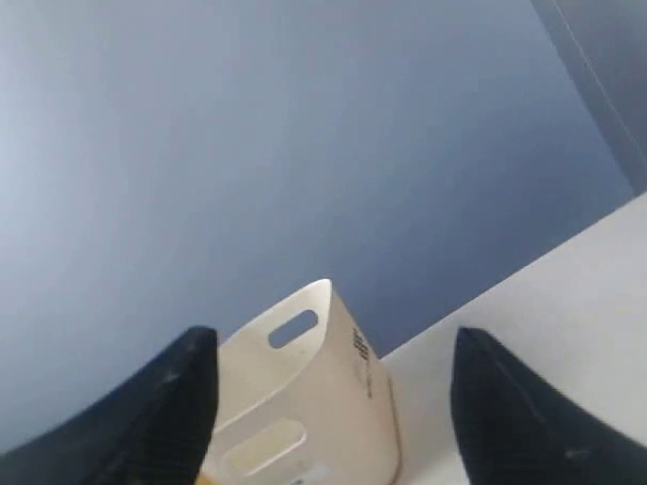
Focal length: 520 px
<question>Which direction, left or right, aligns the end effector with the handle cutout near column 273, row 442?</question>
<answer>left</answer>
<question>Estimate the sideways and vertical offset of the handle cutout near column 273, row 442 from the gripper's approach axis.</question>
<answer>left 6.0 centimeters, then down 30.7 centimeters</answer>
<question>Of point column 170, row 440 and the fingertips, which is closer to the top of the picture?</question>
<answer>the fingertips</answer>
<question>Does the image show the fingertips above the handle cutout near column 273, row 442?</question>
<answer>yes</answer>
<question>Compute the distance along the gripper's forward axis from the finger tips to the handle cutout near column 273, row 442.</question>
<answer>30.7 centimeters</answer>
